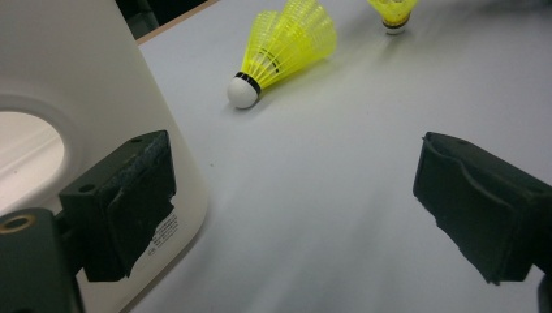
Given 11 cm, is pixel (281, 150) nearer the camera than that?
no
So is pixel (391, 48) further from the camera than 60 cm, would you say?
no
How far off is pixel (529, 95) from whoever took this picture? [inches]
roughly 7.6 in
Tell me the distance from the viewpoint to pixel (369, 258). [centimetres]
roughly 13.5 cm
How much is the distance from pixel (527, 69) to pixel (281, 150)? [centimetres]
roughly 20.0 cm
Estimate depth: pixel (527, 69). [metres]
roughly 0.215 m
